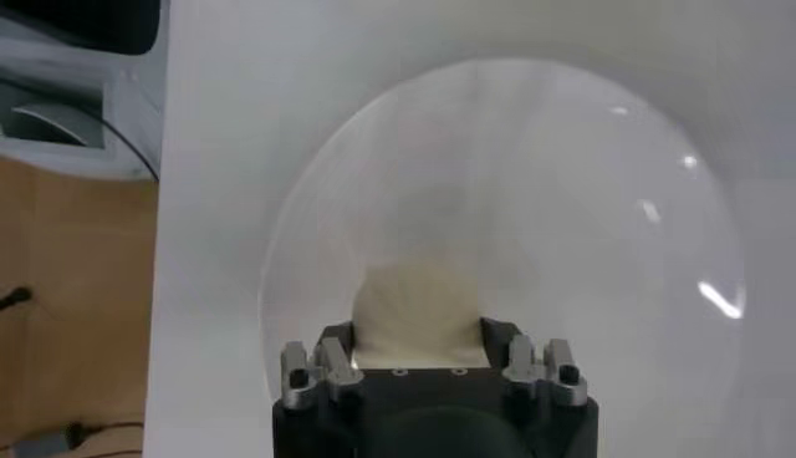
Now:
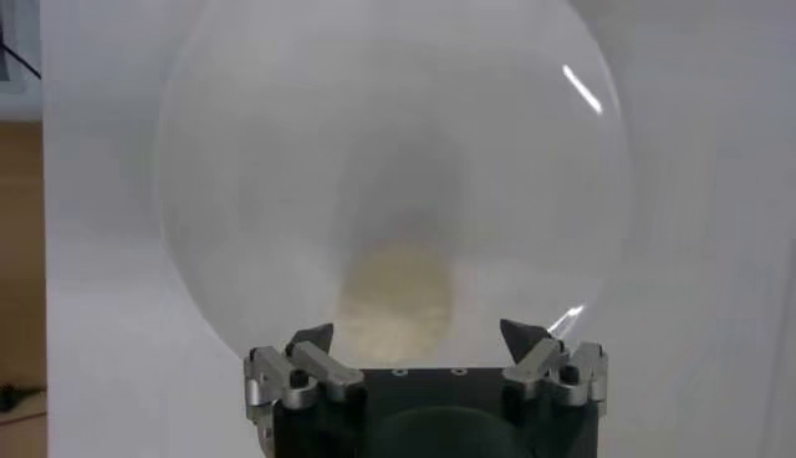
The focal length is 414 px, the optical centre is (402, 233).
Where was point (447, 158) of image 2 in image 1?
[540, 284]
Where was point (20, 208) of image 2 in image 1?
[99, 256]
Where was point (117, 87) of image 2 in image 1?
[223, 220]
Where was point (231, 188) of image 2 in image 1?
[326, 318]
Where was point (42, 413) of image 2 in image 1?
[104, 453]
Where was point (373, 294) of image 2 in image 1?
hidden
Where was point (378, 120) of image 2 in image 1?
[472, 247]
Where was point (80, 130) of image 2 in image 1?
[187, 261]
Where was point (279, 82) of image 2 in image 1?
[376, 214]
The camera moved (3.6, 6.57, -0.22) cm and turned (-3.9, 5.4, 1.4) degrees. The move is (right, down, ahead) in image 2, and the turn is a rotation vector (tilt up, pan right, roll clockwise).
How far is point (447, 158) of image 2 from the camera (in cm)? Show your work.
In image 1: (540, 284)
Lens distortion: small
With the camera's turn undone = (540, 284) rotated by (3.9, -5.4, -1.4) degrees = (498, 252)
Parallax in y = 252 - 158 = 94 px
Pixels from centre = 252 - 233 = 19 px
Depth = (focal length · move down - pixels from centre · move ahead) / parallax = (414 · 6.57 - 19 · (-0.22)) / 94 = (2719.98 - (-4.18)) / 94 = 2724.16 / 94 = 29.0 cm
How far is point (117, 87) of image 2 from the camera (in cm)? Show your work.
In image 1: (223, 220)
Lens distortion: small
With the camera's turn undone = (223, 220) rotated by (3.9, -5.4, -1.4) degrees = (173, 195)
Parallax in y = 195 - 87 = 108 px
Pixels from centre = 195 - 233 = -38 px
Depth = (focal length · move down - pixels from centre · move ahead) / parallax = (414 · 6.57 - (-38) · (-0.22)) / 108 = (2719.98 - 8.36) / 108 = 2711.62 / 108 = 25.1 cm
